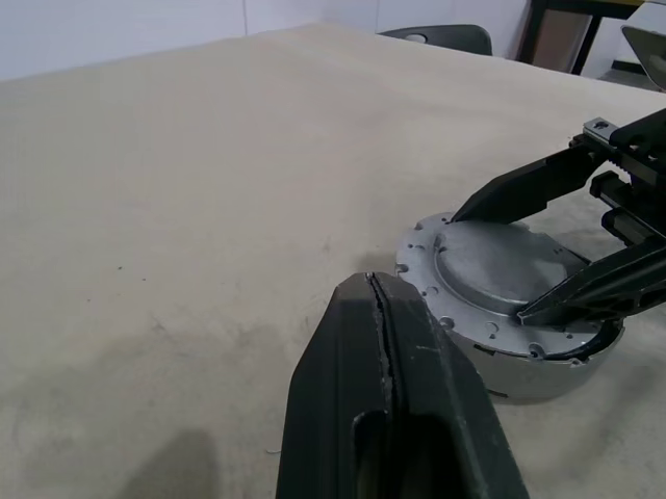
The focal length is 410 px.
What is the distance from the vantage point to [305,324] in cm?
19.6

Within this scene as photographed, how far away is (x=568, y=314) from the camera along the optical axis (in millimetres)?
154

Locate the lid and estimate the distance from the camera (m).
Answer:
(510,270), 0.177 m

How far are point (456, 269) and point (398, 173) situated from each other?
155mm

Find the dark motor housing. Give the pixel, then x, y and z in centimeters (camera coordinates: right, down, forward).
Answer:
(521, 377), at (7.3, 4.8, 15.4)

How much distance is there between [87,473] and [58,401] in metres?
0.035

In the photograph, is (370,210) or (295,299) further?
(370,210)

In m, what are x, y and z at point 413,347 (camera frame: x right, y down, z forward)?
(0.013, 0.015, 0.066)

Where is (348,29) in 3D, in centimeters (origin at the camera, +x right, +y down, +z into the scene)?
(3.4, -42.4, 77.3)

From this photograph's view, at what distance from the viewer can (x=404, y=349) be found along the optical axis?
0.066m

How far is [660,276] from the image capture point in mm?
140

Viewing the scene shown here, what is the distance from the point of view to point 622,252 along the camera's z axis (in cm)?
15.0

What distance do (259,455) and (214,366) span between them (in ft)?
0.145

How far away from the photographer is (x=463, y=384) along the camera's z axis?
0.207 ft

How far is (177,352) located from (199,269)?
0.183ft

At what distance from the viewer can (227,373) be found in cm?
17.4

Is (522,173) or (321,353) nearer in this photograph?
(321,353)

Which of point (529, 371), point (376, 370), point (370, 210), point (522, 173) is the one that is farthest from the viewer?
point (370, 210)

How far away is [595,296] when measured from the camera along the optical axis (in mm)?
145
